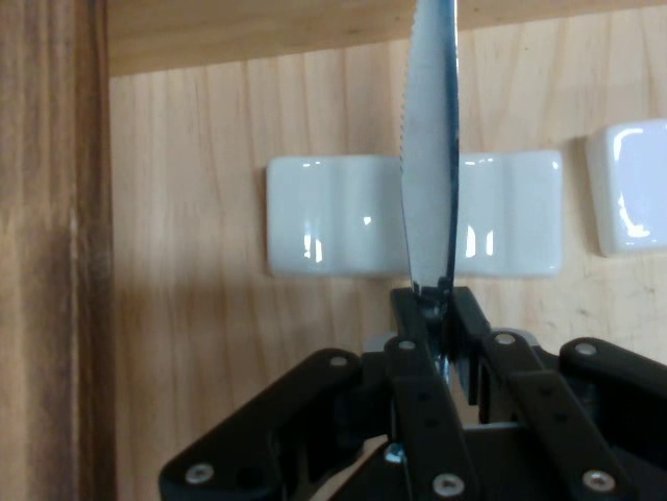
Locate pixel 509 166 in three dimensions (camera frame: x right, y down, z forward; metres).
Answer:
(0.060, -0.028, 0.216)

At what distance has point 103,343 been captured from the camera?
0.474 ft

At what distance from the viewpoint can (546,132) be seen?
0.235 meters

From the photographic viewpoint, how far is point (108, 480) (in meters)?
0.142

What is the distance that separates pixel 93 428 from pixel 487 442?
8.3 cm

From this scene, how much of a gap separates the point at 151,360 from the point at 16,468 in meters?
0.109

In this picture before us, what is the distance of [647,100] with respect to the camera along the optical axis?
23.3cm

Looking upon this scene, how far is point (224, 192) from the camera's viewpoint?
0.248 meters

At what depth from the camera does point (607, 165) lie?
8.45 inches

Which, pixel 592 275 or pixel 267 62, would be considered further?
pixel 267 62

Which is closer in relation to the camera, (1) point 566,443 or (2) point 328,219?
(1) point 566,443

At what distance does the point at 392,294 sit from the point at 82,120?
0.099 metres

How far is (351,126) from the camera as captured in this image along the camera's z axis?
0.803ft

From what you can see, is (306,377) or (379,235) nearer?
(306,377)

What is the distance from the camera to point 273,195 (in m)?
0.228

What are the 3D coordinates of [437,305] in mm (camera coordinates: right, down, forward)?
(30, 16, 186)

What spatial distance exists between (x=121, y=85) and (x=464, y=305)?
170mm

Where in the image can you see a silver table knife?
(429,136)
